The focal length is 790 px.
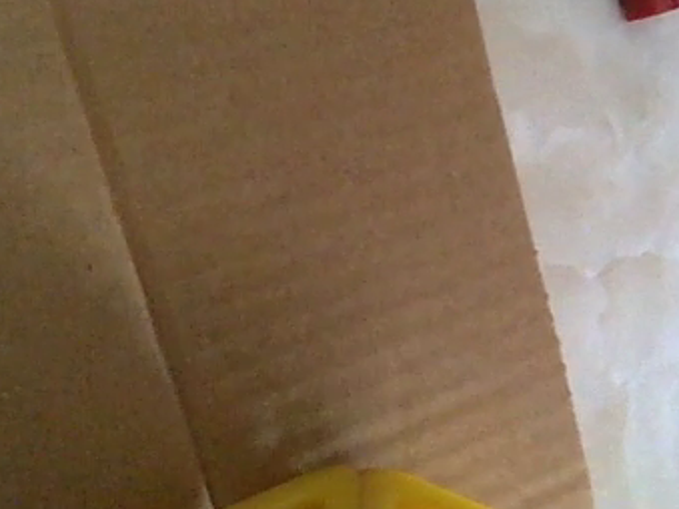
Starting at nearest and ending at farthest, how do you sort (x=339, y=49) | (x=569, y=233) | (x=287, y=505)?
(x=287, y=505), (x=339, y=49), (x=569, y=233)

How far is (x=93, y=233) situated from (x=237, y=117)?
2.3cm

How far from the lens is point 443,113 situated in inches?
4.60

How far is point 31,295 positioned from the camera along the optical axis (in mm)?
84

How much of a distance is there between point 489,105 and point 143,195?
5.8 cm

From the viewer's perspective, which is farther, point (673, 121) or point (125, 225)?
point (673, 121)

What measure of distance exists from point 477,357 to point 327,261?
0.03m

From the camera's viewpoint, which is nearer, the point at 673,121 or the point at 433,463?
the point at 433,463

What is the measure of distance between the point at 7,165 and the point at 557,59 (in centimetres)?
9.1

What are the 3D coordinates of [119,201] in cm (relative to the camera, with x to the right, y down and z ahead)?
(-2.5, -0.6, 9.0)

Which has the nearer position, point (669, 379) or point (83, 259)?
point (83, 259)

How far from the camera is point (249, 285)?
0.10 metres

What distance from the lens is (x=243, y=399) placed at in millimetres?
97

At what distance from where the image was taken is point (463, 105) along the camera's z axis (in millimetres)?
119

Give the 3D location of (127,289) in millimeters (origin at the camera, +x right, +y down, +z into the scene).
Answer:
(-24, 4, 90)

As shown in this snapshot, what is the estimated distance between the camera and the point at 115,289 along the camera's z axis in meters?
0.09

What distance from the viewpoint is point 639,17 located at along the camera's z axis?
14.1 centimetres

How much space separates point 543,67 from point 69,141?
8.0 cm

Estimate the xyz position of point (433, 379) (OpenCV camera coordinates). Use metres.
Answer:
(0.013, 0.018, 0.112)

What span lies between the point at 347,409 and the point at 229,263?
2.5cm

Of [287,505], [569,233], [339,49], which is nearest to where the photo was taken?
[287,505]

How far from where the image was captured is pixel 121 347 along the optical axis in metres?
0.09

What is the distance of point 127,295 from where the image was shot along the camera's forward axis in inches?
3.53
